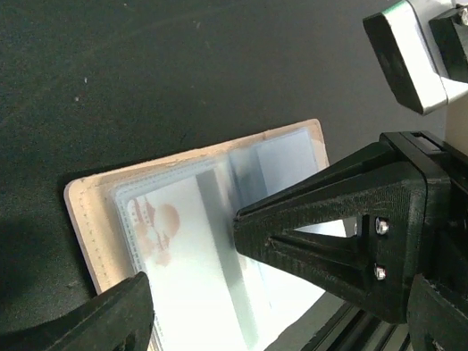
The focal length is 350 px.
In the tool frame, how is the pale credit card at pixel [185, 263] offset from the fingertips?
Go 0.038 m left, 0.020 m down and 0.039 m forward.
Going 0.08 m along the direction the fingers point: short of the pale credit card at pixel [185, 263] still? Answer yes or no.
No
